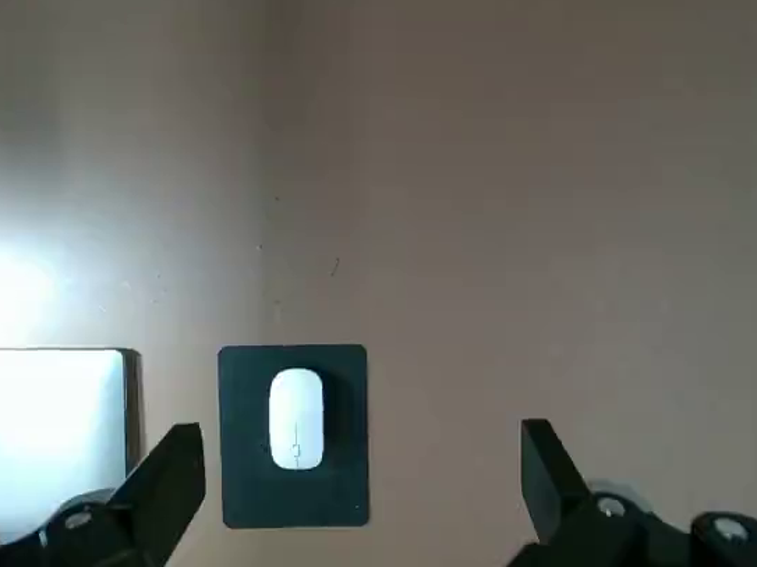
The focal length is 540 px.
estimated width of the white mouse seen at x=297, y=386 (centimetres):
6
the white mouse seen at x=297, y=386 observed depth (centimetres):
57
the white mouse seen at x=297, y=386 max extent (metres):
0.11
